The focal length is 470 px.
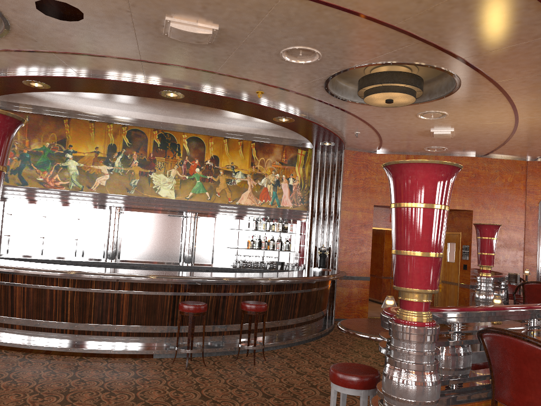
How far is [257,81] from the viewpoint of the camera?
237 inches

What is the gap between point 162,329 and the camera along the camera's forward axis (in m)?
6.11

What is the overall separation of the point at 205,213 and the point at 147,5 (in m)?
5.54

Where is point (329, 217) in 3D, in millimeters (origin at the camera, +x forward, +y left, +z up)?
(9719, -1222, -166)

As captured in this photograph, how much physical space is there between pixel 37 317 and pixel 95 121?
13.4 feet

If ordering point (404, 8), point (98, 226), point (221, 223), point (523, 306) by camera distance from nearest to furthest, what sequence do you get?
point (523, 306) < point (404, 8) < point (98, 226) < point (221, 223)

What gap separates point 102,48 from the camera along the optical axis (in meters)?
5.26

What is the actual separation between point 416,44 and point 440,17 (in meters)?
0.58

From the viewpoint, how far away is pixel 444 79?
19.8 feet

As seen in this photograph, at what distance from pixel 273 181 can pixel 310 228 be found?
123 centimetres

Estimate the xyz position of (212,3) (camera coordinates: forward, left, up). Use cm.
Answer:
(407, 51, 178)

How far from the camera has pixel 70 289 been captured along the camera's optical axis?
5906 millimetres

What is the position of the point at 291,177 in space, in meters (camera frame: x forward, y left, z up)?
(9.77, -0.44, 0.66)

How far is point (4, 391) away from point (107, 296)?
1.69 meters

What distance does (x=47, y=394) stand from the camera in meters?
4.44

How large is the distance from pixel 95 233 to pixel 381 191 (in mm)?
5818

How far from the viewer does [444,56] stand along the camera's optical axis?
4863mm

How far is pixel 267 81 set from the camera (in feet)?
19.7

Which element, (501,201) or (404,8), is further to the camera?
(501,201)

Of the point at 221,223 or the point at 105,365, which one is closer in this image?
the point at 105,365

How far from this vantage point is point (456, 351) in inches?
110

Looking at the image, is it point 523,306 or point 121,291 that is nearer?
point 523,306

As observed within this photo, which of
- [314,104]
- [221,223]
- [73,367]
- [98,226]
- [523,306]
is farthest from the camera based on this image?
[221,223]
